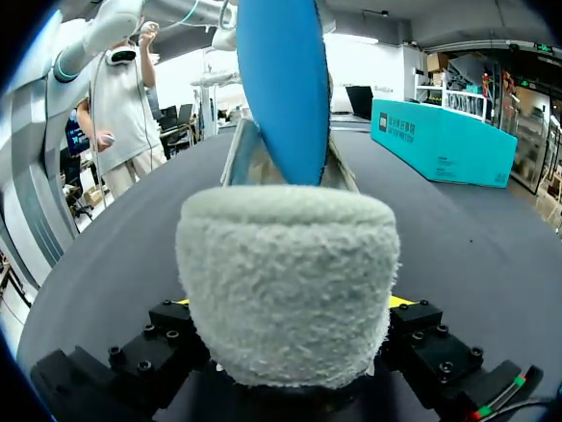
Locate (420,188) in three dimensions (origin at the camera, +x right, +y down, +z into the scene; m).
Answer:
(0.229, -0.040, 0.277)

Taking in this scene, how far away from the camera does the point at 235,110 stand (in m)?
3.718

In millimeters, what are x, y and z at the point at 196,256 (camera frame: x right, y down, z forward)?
(-23, 12, 50)

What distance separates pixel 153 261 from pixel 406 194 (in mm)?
346

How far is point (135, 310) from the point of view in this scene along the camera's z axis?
12.8cm

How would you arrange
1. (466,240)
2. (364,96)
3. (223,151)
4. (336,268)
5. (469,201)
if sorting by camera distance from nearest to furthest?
(336,268)
(466,240)
(469,201)
(223,151)
(364,96)

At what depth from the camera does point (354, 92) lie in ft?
3.900

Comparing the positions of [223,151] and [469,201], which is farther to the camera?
[223,151]

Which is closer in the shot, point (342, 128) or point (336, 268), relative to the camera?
point (336, 268)

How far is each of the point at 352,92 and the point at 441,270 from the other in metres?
1.447

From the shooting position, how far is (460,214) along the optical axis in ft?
0.675

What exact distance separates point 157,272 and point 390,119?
1.879 feet

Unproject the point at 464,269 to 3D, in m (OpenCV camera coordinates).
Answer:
(0.178, 0.056, 0.131)

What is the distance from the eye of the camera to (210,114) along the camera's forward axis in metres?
1.903

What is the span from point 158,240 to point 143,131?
0.900 metres

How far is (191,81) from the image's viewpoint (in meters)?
1.486

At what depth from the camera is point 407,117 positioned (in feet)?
1.136

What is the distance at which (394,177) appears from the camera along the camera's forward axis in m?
0.317

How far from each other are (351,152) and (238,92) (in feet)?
13.187

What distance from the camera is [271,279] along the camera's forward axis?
0.146 feet

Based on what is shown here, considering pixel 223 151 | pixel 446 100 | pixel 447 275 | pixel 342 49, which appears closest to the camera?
pixel 447 275

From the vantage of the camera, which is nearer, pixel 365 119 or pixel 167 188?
pixel 167 188

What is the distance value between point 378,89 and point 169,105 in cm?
412.8
